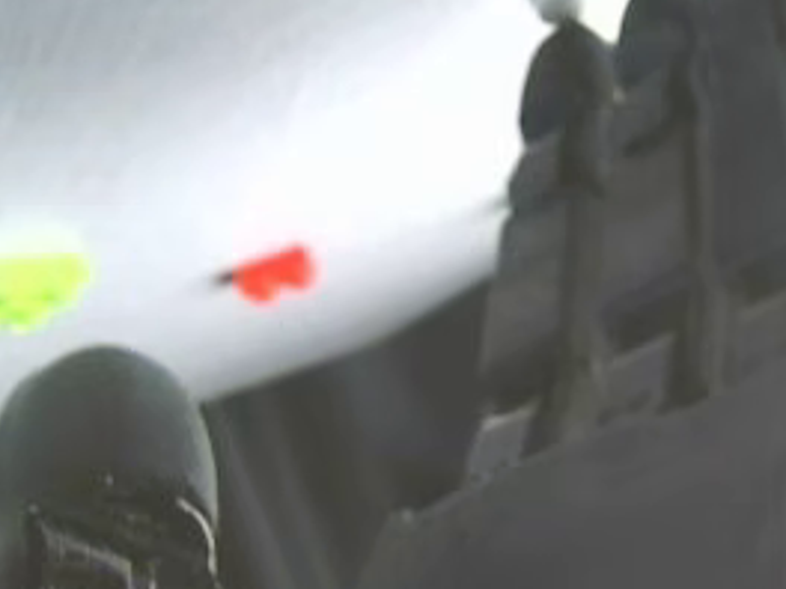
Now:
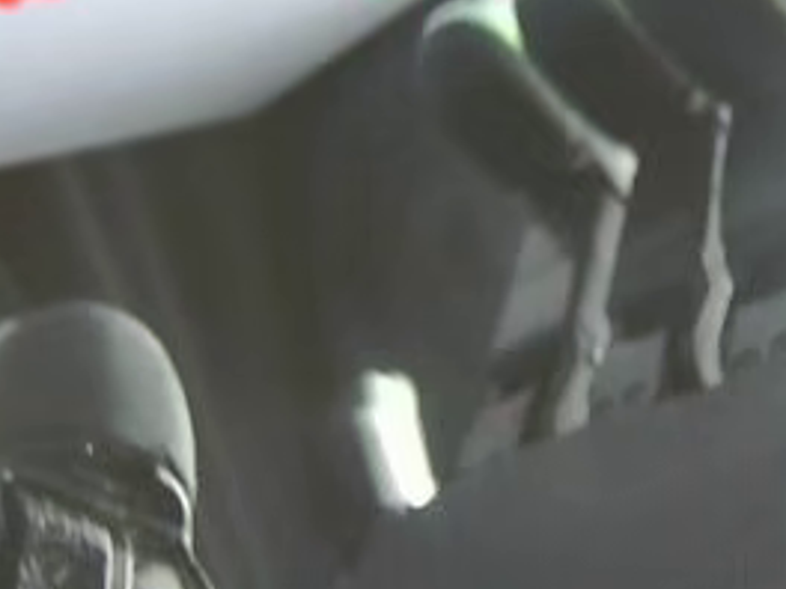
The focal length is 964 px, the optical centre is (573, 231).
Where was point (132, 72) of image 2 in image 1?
[302, 328]
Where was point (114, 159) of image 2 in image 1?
[258, 398]
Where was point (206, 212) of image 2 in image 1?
[339, 443]
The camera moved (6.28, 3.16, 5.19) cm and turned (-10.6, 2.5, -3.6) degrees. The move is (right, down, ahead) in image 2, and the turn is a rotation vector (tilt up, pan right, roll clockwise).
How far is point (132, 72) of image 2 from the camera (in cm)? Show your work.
Same point in image 1: (302, 328)
Lens distortion: small
With the camera's turn undone = (302, 328) rotated by (10.6, -2.5, 3.6) degrees = (256, 131)
Shift in x = 256 − 132 = 124 px
Pixels from centre = 256 − 573 = -317 px
Depth = (focal length × move right − pixels from centre × move ahead) / shift = (964 × 6.28 − (-317) × 5.19) / 124 = (6053.92 − (-1645.23)) / 124 = 7699.15 / 124 = 62.1 cm
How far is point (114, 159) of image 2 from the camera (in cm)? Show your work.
Same point in image 1: (258, 398)
Lens distortion: small
With the camera's turn undone = (258, 398) rotated by (10.6, -2.5, 3.6) degrees = (211, 198)
Shift in x = 211 − 114 = 97 px
Pixels from centre = 211 − 573 = -362 px
Depth = (focal length × move right − pixels from centre × move ahead) / shift = (964 × 6.28 − (-362) × 5.19) / 97 = (6053.92 − (-1878.78)) / 97 = 7932.7 / 97 = 81.8 cm
